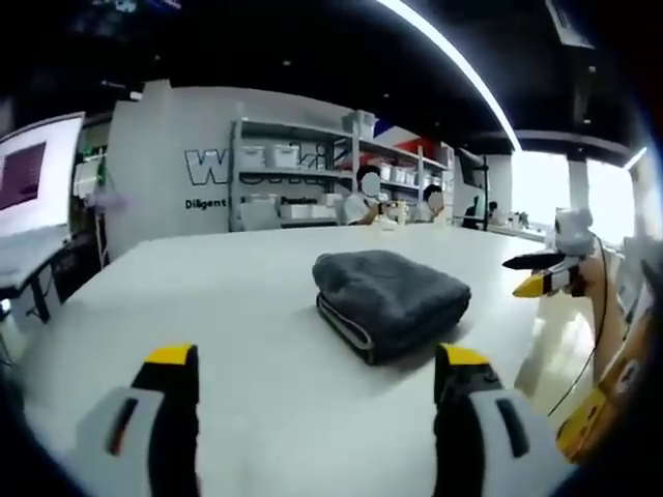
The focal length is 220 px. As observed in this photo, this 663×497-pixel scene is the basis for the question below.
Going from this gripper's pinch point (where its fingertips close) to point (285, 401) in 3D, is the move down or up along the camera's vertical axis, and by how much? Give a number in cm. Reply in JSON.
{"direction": "down", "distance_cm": 8.1}

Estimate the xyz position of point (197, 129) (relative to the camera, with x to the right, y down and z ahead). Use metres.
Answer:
(-1.591, -1.468, 2.062)

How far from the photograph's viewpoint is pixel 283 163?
213.5 centimetres

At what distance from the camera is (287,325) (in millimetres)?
277

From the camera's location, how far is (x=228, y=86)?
213.4 centimetres

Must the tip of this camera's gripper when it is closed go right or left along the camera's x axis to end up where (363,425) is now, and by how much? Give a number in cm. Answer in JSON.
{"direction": "right", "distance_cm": 3.2}

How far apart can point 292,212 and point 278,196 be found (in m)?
0.568

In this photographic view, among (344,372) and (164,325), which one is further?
(164,325)

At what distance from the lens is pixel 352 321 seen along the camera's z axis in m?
0.225

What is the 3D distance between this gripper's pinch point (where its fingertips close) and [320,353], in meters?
0.117

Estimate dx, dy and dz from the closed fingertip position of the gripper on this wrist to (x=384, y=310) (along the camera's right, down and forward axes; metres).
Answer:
(0.060, 0.009, 0.076)

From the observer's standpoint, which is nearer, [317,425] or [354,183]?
[317,425]

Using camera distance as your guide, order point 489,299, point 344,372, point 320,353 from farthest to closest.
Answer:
point 489,299 → point 320,353 → point 344,372

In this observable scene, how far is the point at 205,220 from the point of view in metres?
2.404

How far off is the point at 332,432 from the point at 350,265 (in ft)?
0.691

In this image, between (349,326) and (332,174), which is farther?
(332,174)

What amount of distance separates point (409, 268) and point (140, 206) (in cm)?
277.5

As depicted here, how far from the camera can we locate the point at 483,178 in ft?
5.758

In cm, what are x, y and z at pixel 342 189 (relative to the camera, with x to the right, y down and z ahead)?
(26.0, -91.4, 332.4)

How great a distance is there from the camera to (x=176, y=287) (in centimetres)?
36.5

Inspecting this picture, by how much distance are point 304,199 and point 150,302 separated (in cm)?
291.1

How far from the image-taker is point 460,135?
401.3 centimetres

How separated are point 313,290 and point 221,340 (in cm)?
20.2

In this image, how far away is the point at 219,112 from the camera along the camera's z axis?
2.164m

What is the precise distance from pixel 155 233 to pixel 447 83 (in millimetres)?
4659

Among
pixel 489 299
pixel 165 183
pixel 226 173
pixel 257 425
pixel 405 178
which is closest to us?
pixel 257 425

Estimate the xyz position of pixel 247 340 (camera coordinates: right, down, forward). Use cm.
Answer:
(-9.6, 11.2, 23.7)
